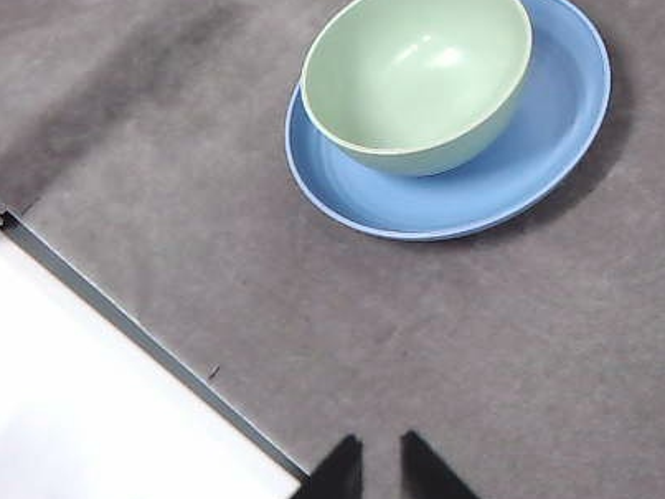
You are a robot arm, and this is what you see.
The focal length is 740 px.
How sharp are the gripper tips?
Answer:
Blurry and out of focus.
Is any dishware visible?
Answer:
Yes, there is dishware near the top of the photo.
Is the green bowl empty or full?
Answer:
The green bowl is empty.
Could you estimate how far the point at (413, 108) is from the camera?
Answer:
48 centimeters.
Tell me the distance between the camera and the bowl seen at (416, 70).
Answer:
48 centimeters.
